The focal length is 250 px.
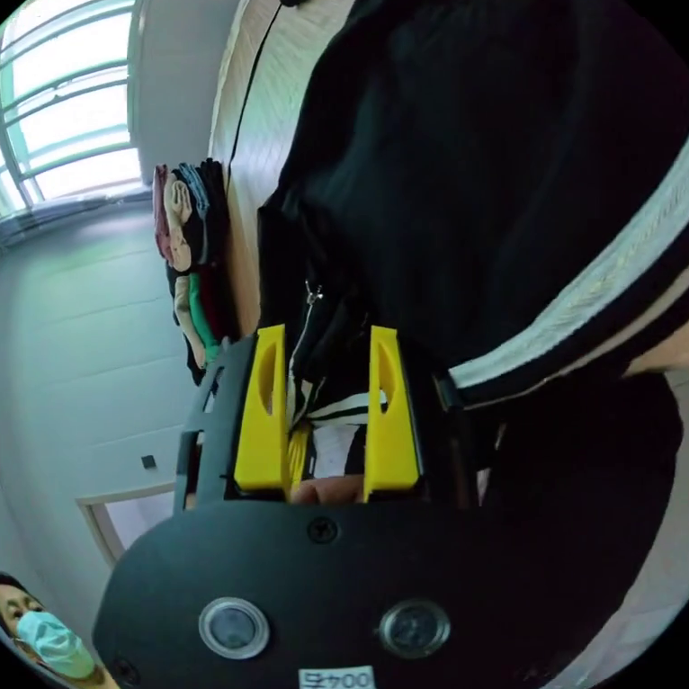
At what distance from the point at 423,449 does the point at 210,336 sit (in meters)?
1.226

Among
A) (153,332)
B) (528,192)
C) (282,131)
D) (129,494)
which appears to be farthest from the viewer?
(153,332)

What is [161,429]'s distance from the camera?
6.440 feet

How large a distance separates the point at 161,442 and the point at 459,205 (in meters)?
2.764

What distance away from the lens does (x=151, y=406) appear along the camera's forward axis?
6.478 ft

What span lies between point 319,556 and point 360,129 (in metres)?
0.256

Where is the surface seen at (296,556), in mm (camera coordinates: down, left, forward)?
(44, 9, 40)

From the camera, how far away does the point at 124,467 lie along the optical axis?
165.1 centimetres

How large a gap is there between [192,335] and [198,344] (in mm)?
50

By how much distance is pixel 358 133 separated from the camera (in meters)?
0.169

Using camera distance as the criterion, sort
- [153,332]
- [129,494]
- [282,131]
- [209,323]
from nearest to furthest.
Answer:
1. [282,131]
2. [209,323]
3. [129,494]
4. [153,332]

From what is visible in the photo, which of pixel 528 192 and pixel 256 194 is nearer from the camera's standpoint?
pixel 528 192

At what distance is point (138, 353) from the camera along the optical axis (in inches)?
80.27

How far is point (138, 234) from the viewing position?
2289 mm

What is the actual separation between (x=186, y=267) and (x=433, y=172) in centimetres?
131.3

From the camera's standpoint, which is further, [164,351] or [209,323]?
[164,351]

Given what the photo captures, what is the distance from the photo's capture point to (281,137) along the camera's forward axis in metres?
0.378

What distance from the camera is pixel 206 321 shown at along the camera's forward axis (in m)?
1.106

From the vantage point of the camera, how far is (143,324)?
213.7 cm

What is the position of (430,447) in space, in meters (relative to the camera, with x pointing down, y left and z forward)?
(0.030, -0.026, 0.069)

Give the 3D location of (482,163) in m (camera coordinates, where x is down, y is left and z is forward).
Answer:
(-0.093, -0.073, 0.100)

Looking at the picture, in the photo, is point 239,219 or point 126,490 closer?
point 239,219

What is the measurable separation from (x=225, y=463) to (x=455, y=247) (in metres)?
0.150
